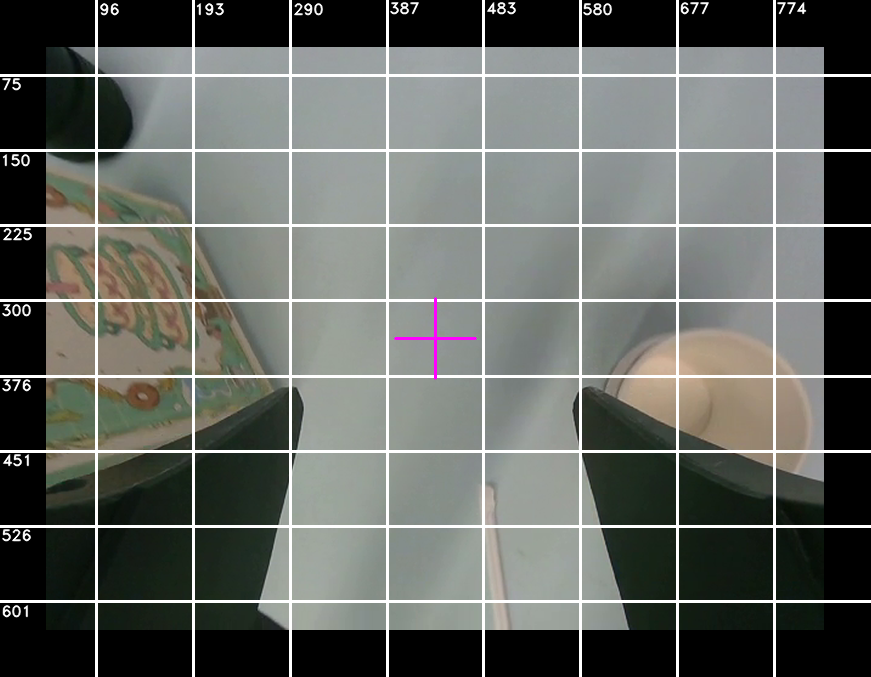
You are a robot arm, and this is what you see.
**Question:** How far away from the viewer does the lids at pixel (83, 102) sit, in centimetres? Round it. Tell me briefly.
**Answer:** Maybe 40 cm.

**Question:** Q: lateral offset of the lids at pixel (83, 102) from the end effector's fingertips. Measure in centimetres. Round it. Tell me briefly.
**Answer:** For the lids at pixel (83, 102): 30 cm left.

